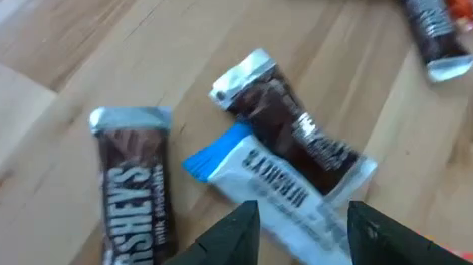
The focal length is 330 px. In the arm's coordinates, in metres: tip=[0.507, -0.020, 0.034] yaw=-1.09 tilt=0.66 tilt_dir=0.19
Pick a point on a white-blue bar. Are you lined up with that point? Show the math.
White-blue bar: at (285, 204)
Going straight down, the gripper lands at: (289, 224)
Offset right in the picture ≈ -0.001 m
Offset up in the picture ≈ 0.009 m
Picture right, in the arm's axes = (cos(yaw), sin(yaw)) = (cos(-1.09), sin(-1.09)) = (0.462, -0.887)
Picture up, in the arm's axes = (-sin(yaw), cos(yaw)) = (0.887, 0.462)
Move = offset right × picture right + offset up × picture up = -0.001 × (0.462, -0.887) + 0.009 × (0.887, 0.462) = (0.008, 0.005) m
Target = tip + move = (0.507, -0.020) + (0.008, 0.005) = (0.515, -0.015) m
Length of the move = √(0.008² + 0.005²) = 0.009 m
Lined up (within 0.02 m)? 0.009 < 0.02, so yes
